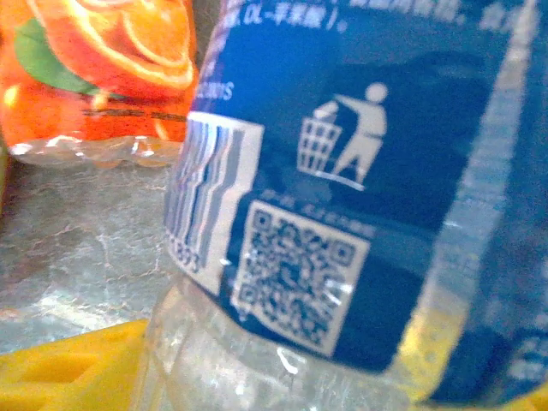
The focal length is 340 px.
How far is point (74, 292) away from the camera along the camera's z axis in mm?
154

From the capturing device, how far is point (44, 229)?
0.500 feet

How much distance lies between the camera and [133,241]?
15.3 centimetres

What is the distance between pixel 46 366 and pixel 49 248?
11.1 cm

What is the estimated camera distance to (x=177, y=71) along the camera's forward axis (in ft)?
0.335

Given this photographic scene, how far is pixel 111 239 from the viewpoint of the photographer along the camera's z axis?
0.502 feet

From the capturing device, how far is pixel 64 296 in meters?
0.154

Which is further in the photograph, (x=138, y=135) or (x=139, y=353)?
(x=138, y=135)

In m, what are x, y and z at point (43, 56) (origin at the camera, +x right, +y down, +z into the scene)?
(-0.063, -0.040, 0.089)

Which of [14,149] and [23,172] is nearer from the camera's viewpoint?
[14,149]

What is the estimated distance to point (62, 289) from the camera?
0.154 metres

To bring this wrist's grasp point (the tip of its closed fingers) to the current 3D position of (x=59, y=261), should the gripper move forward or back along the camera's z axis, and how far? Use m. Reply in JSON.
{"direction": "forward", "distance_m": 0.060}

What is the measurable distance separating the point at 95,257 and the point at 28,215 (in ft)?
0.118

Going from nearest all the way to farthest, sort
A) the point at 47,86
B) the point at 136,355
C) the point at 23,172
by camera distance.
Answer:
the point at 136,355
the point at 47,86
the point at 23,172

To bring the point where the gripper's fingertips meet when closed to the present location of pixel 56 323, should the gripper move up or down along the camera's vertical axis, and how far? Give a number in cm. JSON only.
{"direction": "down", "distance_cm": 2.1}

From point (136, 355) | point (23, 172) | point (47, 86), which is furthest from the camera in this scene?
point (23, 172)

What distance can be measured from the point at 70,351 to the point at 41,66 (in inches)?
2.92

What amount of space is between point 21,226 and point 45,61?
0.097 meters

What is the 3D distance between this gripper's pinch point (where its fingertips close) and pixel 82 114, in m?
0.081

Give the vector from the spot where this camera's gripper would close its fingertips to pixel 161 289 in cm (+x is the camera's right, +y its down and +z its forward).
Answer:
(-5.4, 0.5, 6.0)

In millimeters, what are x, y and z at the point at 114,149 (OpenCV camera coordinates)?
(-49, -16, 101)

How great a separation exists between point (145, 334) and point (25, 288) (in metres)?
0.117

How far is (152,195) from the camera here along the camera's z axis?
152mm

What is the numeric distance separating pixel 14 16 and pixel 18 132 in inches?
1.23

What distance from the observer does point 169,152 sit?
113mm

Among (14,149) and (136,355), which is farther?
(14,149)

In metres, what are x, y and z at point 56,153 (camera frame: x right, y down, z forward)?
(-0.067, -0.015, 0.100)
